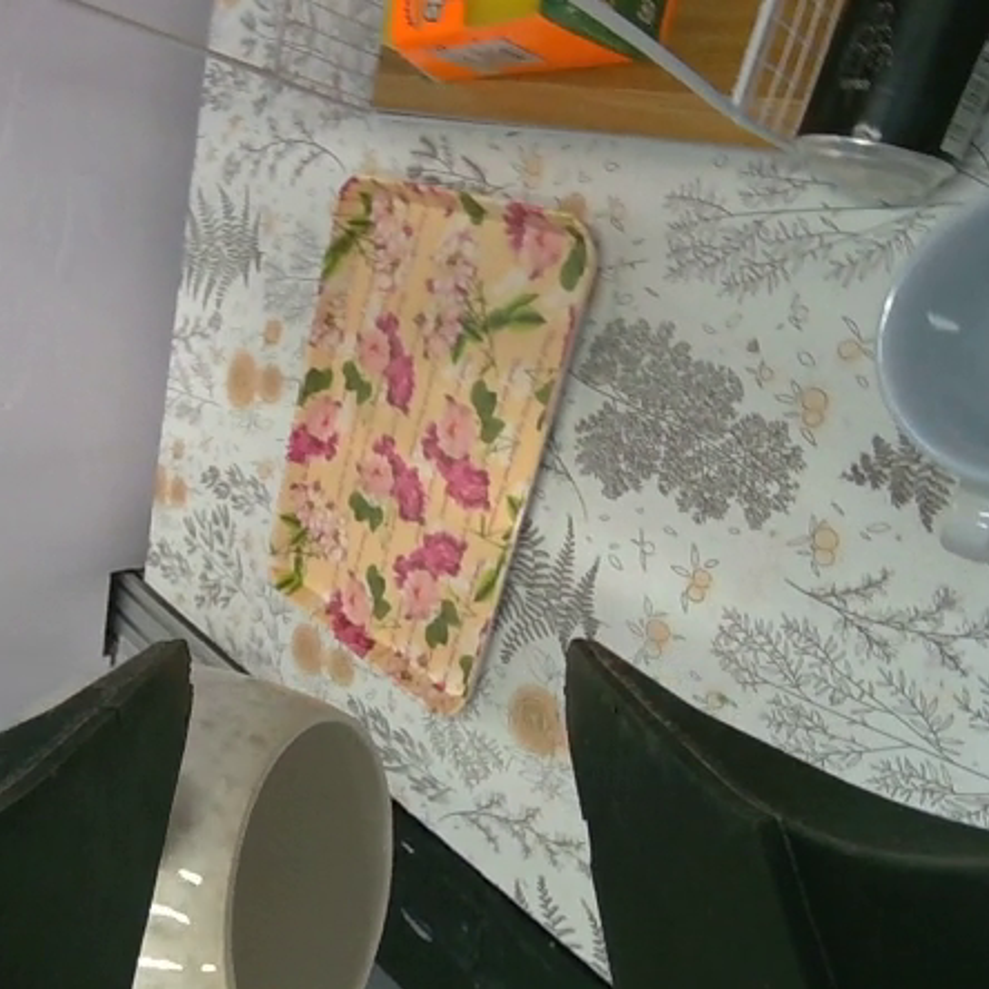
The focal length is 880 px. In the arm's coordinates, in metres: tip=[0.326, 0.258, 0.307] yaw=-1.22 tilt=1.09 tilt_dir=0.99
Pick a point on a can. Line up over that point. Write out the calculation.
Can: pixel (909, 76)
Spot straight below the gripper: (940, 557)
Offset right in the picture ≈ 0.000 m
Offset up in the picture ≈ 0.165 m
Picture right, in the arm's axes = (cos(yaw), sin(yaw)) = (cos(-1.22), sin(-1.22)) = (0.344, -0.939)
Picture up, in the arm's axes = (-sin(yaw), cos(yaw)) = (0.939, 0.344)
Move = offset right · picture right + offset up · picture up = 0.000 · (0.344, -0.939) + 0.165 · (0.939, 0.344) = (0.155, 0.057) m
New position = tip + move = (0.326, 0.258) + (0.155, 0.057) = (0.481, 0.315) m
Distance to move = √(0.155² + 0.057²) = 0.165 m
Lined up before the move (within 0.02 m)? 0.165 ≥ 0.02, so no
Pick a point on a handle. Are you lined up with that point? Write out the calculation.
Handle: pixel (978, 524)
Spot straight below the gripper: (940, 557)
Offset right in the picture ≈ 0.034 m
Offset up in the picture ≈ 0.017 m
Picture right, in the arm's axes = (cos(yaw), sin(yaw)) = (cos(-1.22), sin(-1.22)) = (0.344, -0.939)
Picture up, in the arm's axes = (-sin(yaw), cos(yaw)) = (0.939, 0.344)
Move = offset right · picture right + offset up · picture up = 0.034 · (0.344, -0.939) + 0.017 · (0.939, 0.344) = (0.028, -0.026) m
New position = tip + move = (0.326, 0.258) + (0.028, -0.026) = (0.354, 0.232) m
Distance to move = √(0.028² + (-0.026)²) = 0.038 m
Lined up (within 0.02 m)? 0.038 ≥ 0.02, so no
